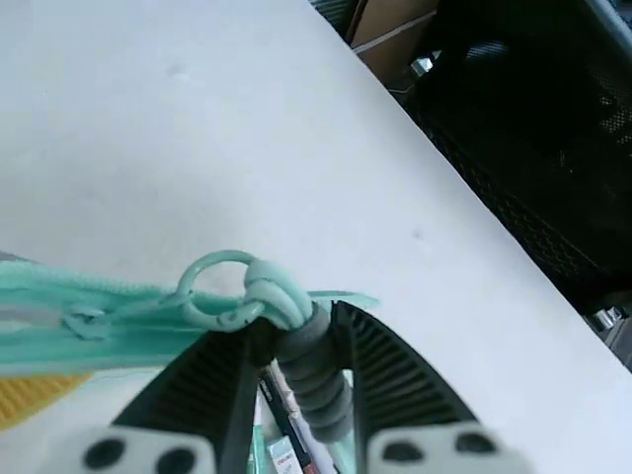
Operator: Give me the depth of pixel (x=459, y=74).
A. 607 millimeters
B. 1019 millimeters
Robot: A
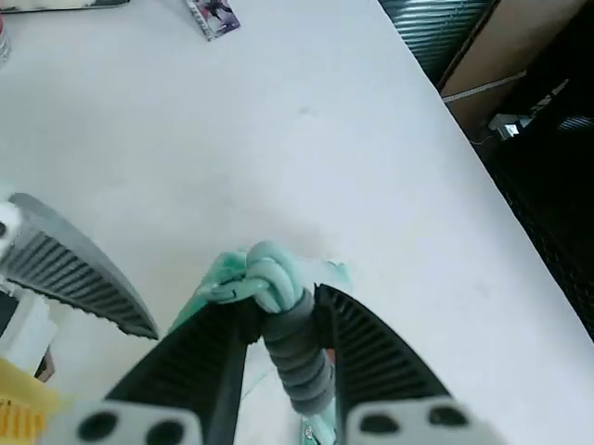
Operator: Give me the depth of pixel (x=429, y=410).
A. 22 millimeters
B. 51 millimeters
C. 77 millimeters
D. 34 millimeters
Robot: C
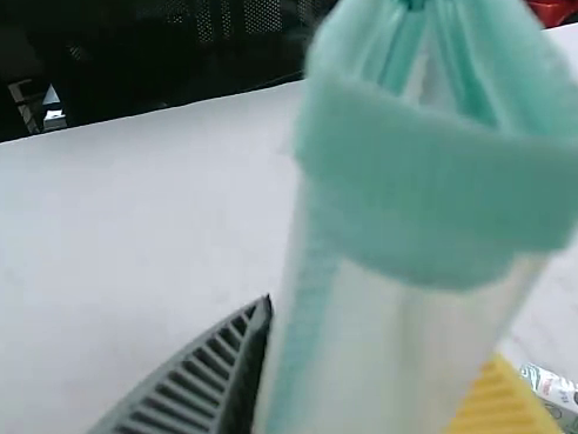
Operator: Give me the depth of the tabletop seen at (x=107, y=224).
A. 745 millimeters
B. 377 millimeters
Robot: B
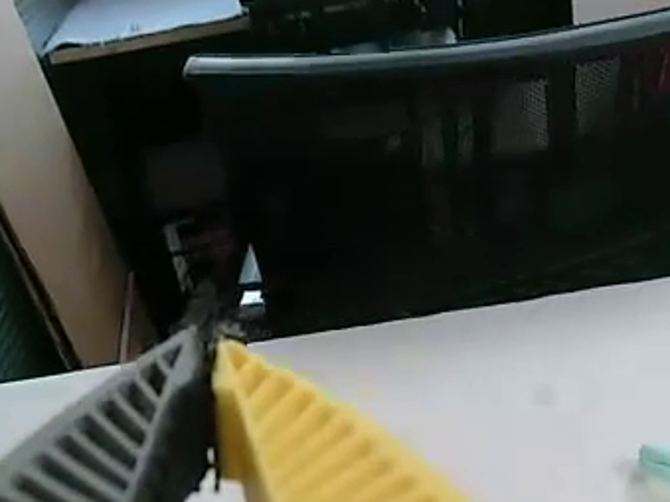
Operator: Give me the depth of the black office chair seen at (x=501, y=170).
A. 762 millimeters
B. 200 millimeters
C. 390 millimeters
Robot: A
